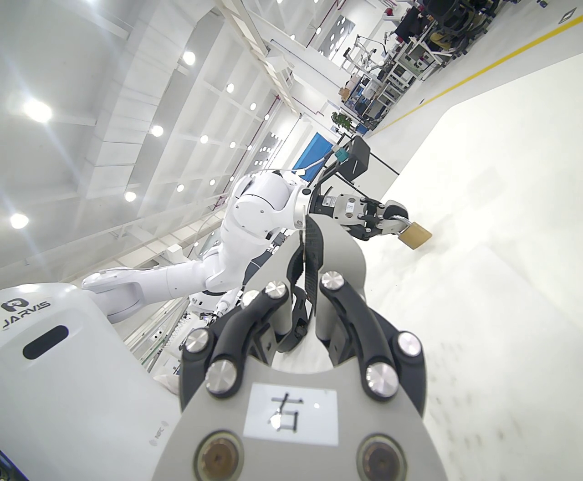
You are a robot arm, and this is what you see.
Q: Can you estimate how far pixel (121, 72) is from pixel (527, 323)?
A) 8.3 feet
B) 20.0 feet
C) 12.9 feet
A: C) 12.9 feet
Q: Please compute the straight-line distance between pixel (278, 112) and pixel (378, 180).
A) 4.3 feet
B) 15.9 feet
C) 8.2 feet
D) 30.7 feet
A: B) 15.9 feet
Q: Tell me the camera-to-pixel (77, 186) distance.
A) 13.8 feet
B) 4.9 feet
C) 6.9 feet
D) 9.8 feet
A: D) 9.8 feet
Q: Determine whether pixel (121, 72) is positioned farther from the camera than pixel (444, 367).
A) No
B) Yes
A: B) Yes
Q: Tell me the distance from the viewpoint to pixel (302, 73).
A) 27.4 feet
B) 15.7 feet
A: B) 15.7 feet
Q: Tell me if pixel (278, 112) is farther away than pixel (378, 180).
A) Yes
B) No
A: A) Yes
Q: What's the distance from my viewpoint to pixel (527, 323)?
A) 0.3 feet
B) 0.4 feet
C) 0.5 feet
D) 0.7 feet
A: C) 0.5 feet
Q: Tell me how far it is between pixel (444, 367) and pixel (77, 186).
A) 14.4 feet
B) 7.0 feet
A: A) 14.4 feet
